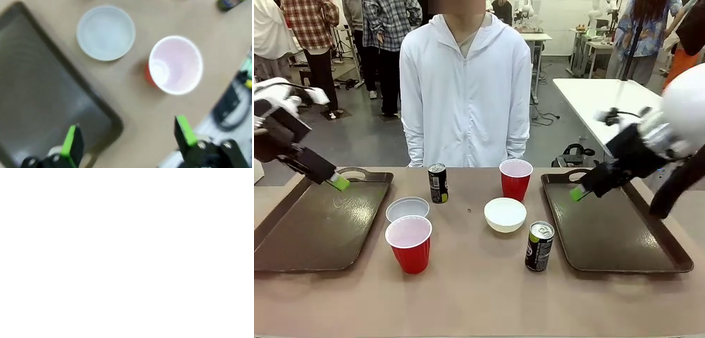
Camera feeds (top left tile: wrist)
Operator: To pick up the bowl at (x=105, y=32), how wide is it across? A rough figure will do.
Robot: roughly 5 inches
